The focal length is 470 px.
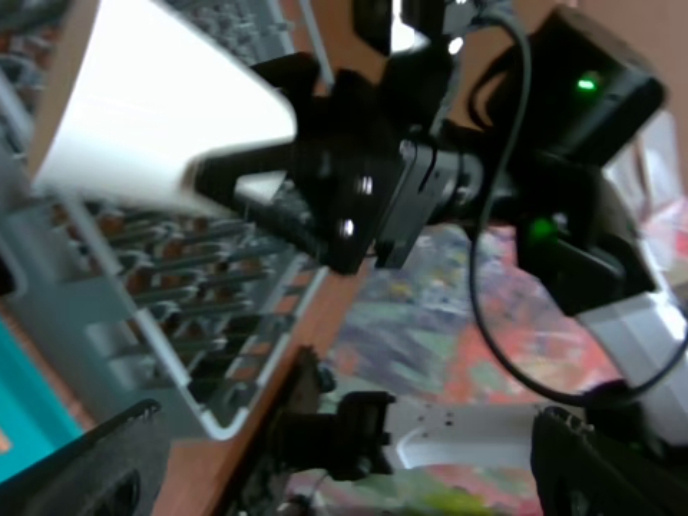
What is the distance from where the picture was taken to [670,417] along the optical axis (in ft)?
1.162

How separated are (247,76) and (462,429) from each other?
0.407 m

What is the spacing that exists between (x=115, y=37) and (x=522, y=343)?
41.91 inches

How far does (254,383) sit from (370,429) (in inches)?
6.48

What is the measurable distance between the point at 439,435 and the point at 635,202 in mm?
634

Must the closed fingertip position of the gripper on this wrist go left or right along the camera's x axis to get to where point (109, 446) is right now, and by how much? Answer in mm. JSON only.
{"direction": "left", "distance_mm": 38}

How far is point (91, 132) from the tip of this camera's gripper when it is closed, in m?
0.122

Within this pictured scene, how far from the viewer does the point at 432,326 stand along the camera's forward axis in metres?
1.081

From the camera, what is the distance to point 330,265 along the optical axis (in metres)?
0.202

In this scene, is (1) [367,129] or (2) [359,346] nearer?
(1) [367,129]

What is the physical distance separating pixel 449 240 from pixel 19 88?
78.0 cm

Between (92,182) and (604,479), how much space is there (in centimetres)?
16.9

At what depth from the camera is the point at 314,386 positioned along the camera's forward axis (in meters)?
0.641

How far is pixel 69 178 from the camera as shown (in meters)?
0.160

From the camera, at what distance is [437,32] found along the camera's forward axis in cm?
18.7

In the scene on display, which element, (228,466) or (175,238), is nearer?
(175,238)

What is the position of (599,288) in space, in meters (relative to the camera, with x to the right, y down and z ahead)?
(0.149, 0.018, 0.266)

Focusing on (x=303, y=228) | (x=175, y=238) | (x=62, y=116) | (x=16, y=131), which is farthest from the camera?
(x=175, y=238)

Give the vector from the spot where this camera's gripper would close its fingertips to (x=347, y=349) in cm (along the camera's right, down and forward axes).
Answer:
(0.9, 19.4, 107.1)

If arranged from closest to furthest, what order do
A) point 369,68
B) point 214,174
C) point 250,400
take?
point 214,174, point 250,400, point 369,68

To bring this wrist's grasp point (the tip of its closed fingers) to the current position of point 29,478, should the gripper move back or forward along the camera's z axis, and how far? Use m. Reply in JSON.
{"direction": "back", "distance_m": 0.033}

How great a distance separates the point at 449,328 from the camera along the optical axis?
1.076 metres

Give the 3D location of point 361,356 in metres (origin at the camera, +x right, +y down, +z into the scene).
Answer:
(0.046, 0.246, 1.167)

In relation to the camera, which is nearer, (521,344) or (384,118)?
(384,118)

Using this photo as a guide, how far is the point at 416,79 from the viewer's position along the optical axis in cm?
20.2

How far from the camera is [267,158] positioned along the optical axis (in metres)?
0.173

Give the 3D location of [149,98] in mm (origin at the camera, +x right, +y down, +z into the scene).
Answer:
(-64, -53, 154)
